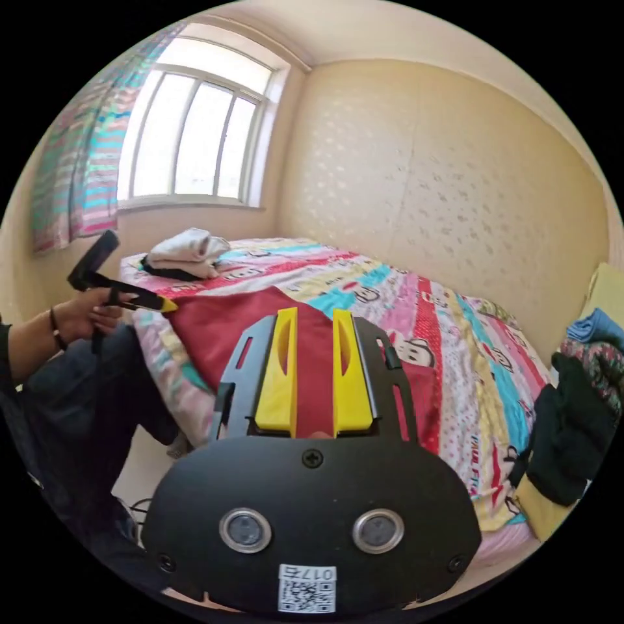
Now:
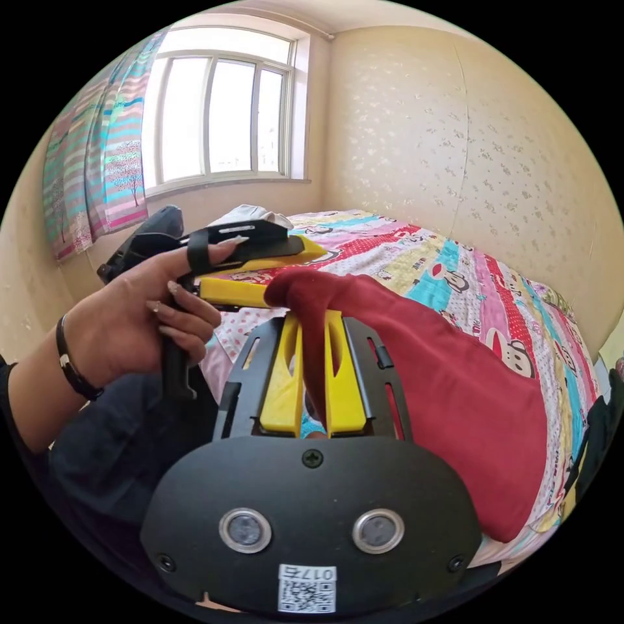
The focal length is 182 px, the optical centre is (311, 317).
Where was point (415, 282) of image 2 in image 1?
[321, 294]
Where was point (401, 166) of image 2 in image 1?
[345, 198]
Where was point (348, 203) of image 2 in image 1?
[296, 231]
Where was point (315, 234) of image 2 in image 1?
[252, 257]
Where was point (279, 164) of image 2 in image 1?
[239, 191]
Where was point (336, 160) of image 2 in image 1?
[290, 191]
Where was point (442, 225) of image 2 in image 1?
[379, 252]
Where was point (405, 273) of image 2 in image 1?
[316, 287]
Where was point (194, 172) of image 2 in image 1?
[161, 191]
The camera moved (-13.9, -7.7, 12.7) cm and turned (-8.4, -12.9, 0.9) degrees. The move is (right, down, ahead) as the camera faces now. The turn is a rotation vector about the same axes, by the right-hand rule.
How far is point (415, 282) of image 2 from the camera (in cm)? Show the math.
Match in image 1: (321, 294)
Lens distortion: too large to triangulate
Depth by eye: about 50.6 cm
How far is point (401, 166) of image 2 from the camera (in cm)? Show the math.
Match in image 1: (345, 198)
Lens distortion: too large to triangulate
Depth by eye: about 112.8 cm
